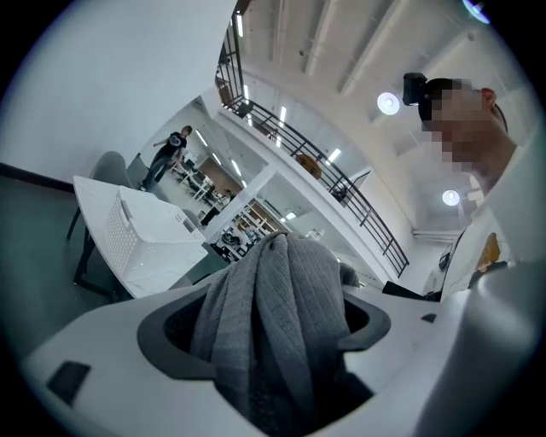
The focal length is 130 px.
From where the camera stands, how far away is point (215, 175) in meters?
5.540

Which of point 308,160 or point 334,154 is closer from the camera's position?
point 308,160

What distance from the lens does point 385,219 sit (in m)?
3.376

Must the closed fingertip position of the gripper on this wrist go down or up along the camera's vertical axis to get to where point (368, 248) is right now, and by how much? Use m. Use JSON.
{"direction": "down", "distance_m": 0.726}

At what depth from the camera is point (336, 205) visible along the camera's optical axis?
9.353ft

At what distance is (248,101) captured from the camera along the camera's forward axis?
10.461 feet

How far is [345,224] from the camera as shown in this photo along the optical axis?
2937 millimetres

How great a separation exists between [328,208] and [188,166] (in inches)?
237.09

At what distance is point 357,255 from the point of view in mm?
3117

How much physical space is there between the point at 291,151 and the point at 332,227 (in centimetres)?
226.6

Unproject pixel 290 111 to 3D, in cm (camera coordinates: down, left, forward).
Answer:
(-483.4, -83.8, 471.8)

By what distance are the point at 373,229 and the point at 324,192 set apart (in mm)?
1950

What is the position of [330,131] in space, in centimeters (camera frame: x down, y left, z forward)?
(-337.7, -225.6, 413.2)

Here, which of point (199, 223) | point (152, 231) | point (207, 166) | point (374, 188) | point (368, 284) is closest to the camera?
point (152, 231)

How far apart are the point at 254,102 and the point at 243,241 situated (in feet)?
13.486

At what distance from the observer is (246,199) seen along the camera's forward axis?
2.801 m

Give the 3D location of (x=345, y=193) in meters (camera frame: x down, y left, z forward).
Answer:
(-0.741, -2.044, 3.274)

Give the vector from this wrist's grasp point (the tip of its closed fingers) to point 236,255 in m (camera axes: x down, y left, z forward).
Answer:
(0.764, 0.803, 2.723)

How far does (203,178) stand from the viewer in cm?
535.0

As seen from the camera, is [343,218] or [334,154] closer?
[343,218]

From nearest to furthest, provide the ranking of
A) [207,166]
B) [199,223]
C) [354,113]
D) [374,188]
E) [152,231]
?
1. [152,231]
2. [199,223]
3. [354,113]
4. [374,188]
5. [207,166]

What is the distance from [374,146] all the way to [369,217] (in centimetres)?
223.2

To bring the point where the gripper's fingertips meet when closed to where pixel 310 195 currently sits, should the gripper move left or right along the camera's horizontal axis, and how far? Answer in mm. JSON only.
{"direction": "right", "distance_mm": 904}

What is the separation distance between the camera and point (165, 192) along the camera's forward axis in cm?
327.6

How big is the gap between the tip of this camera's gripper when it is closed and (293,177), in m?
3.007

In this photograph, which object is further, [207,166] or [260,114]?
[207,166]

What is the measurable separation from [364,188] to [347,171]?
190.8 centimetres
